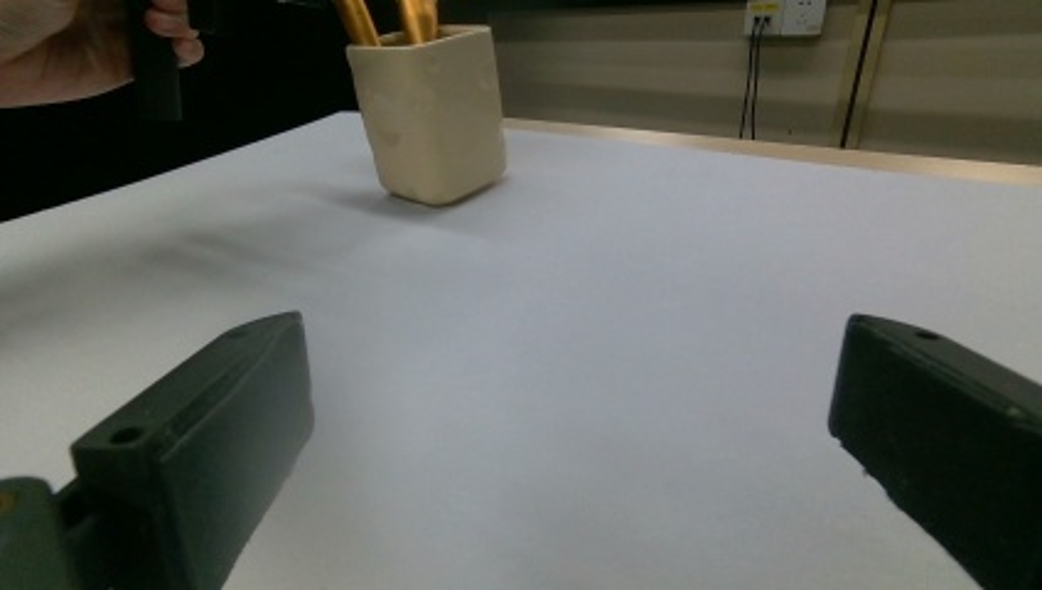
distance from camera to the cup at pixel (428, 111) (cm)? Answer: Somewhere near 34.3 cm.
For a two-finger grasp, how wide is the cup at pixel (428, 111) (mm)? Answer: Close to 96 mm.
